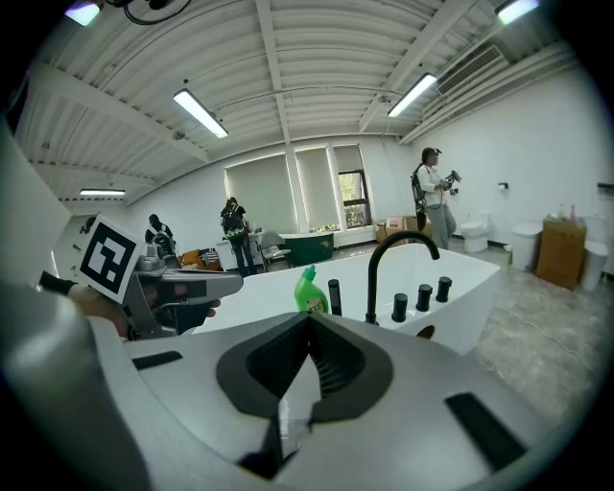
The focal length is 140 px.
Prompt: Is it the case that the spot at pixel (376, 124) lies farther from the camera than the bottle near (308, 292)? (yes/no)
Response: yes

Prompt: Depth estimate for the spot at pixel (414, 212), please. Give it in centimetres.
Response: ~320.1 centimetres

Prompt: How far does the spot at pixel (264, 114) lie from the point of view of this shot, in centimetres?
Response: ~195.9 centimetres

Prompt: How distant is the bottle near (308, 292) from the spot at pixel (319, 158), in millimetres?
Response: ~3504 millimetres

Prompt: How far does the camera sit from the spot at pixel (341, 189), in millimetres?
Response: ~3236 millimetres

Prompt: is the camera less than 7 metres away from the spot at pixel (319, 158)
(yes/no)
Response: yes

